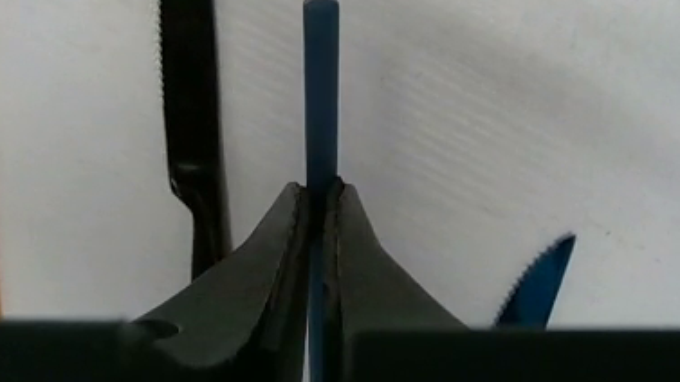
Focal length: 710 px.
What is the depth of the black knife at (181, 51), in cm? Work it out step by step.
Physical size ~ 2.0 cm
Edges: (158, 53), (216, 49)
Apparent size = sqrt((216 - 158)**2 + (53 - 49)**2) = 58 px
Depth = focal length * physical size / apparent size = 710 * 2.0 / 58 = 24.5 cm
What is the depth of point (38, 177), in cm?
25.2
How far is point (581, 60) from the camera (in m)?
0.22
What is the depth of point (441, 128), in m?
0.23
